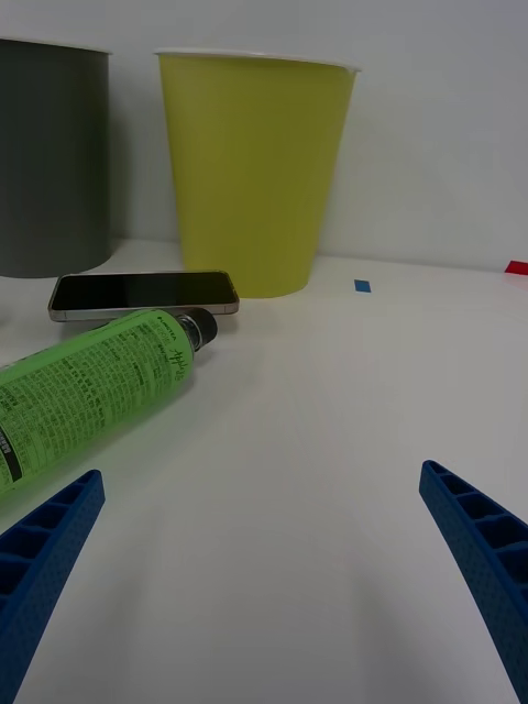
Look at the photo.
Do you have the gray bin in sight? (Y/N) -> Y
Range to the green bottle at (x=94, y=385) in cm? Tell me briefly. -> About 25.0 cm.
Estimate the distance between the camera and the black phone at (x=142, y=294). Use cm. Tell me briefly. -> About 38.9 cm.
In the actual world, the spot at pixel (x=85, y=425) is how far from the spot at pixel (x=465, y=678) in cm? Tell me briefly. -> roughly 22.0 cm
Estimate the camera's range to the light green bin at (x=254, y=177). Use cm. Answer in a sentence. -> The depth is 41.2 cm.
